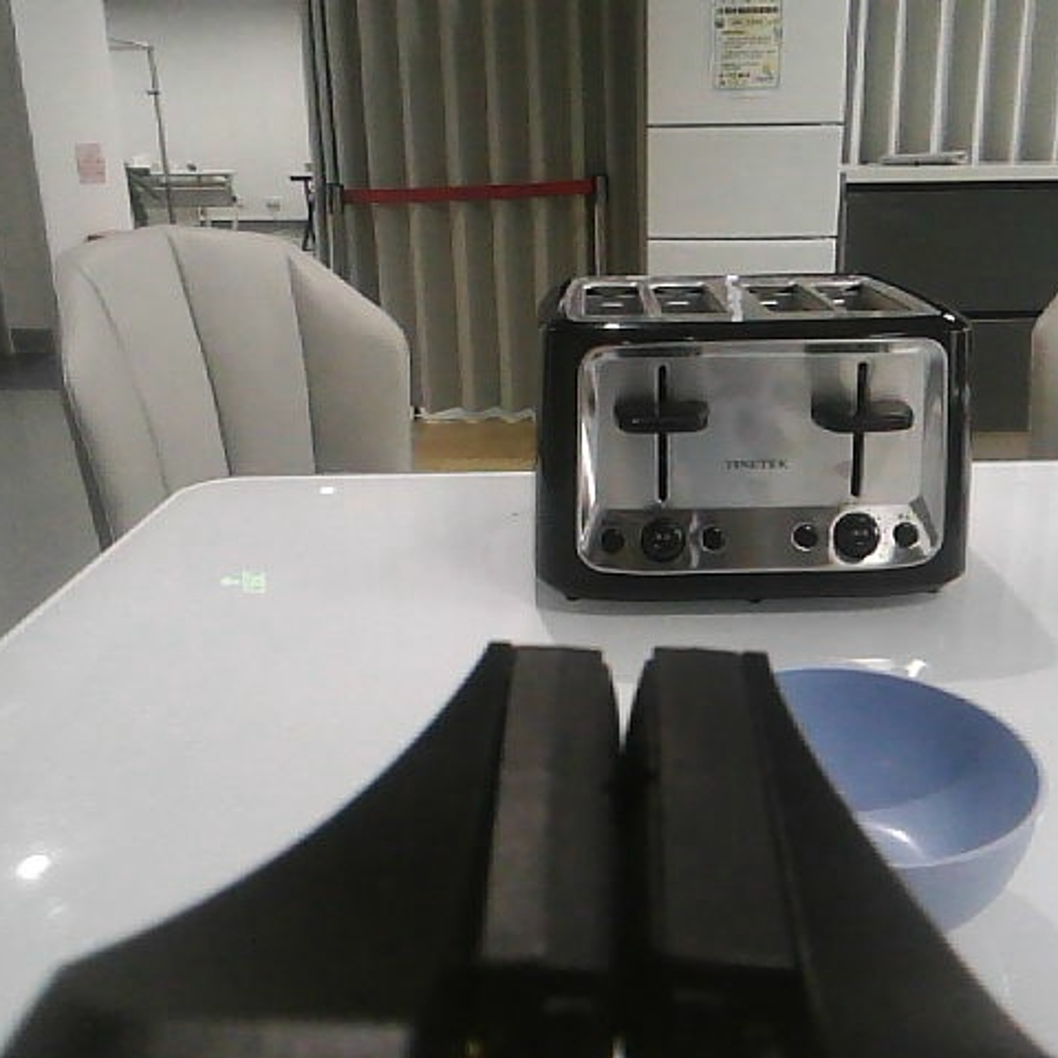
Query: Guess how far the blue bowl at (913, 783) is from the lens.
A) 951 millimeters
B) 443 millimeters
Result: B
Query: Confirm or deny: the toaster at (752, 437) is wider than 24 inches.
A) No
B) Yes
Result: A
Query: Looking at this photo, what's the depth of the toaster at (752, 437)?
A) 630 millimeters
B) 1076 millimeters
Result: A
